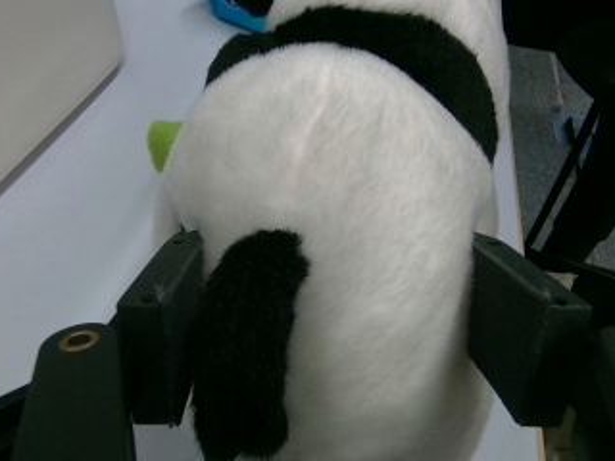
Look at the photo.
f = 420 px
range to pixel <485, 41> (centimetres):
13.6
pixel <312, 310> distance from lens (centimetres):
7.9
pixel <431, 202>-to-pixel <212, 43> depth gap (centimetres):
25.8
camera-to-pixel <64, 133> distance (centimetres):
27.3
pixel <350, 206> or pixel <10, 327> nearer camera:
pixel <350, 206>
